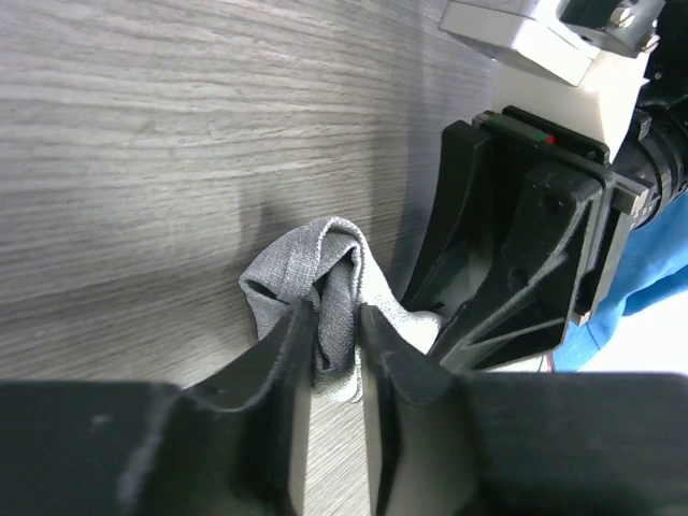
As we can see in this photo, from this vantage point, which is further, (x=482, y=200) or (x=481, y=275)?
(x=481, y=275)

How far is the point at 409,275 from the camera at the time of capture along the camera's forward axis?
23.9 cm

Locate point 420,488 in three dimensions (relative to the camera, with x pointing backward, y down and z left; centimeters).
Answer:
(-4.7, 2.6, -0.9)

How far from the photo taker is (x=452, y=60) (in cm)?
22.9

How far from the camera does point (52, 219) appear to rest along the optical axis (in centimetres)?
10.1

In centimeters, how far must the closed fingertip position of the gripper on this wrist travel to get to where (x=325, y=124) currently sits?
7.4

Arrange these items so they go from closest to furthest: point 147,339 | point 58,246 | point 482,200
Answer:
point 58,246
point 147,339
point 482,200

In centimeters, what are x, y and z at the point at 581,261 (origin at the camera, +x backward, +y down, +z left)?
(-16.1, 0.1, -9.1)

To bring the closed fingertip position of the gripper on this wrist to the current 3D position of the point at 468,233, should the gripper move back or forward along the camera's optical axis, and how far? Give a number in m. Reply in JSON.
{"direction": "forward", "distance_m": 0.046}

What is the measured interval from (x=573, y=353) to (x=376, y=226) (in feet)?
1.01

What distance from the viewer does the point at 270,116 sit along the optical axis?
0.474 feet

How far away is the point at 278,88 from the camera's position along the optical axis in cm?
14.5

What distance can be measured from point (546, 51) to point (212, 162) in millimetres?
109

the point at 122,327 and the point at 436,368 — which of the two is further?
the point at 122,327

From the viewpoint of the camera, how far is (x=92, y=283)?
11.1cm

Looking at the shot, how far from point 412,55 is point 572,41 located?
87mm

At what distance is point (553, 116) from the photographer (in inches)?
6.30

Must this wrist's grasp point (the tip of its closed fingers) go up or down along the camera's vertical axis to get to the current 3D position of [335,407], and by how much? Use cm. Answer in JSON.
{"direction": "down", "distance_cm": 5.5}

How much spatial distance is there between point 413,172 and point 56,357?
173 mm

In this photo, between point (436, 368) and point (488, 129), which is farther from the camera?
point (488, 129)

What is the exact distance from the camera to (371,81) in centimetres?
18.1

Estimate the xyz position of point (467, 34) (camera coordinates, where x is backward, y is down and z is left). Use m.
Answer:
(-0.136, -0.073, -0.040)

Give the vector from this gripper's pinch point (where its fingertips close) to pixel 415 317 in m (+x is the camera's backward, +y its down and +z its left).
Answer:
(-0.040, 0.007, -0.035)

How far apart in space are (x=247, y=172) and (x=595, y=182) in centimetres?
11.7

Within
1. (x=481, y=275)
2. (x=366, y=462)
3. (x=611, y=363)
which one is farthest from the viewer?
(x=611, y=363)

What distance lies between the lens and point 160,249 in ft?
0.41
